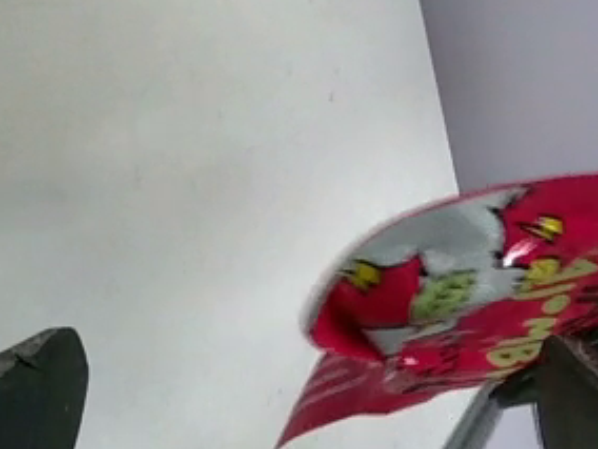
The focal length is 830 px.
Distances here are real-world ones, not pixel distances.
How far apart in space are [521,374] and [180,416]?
0.239 meters

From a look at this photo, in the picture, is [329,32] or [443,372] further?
[329,32]

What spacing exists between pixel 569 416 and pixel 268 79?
1.294 feet

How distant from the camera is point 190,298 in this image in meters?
0.416

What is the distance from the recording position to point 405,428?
1.984 feet

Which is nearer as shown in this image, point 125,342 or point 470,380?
point 470,380

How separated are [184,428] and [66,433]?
0.268 meters

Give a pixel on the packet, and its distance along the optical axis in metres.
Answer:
(521, 289), 0.157 metres

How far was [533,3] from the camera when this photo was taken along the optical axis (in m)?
0.718

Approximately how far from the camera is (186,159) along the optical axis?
426mm

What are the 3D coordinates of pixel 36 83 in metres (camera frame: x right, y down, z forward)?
(-0.108, -0.058, 0.348)

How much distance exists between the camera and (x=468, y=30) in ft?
2.460

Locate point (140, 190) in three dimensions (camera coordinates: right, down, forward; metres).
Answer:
(-0.074, -0.016, 0.394)

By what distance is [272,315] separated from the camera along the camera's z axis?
475 millimetres

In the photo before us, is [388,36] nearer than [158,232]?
No

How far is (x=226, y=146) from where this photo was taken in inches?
17.93

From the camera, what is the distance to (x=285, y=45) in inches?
20.31

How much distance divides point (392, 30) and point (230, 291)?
30.1 cm
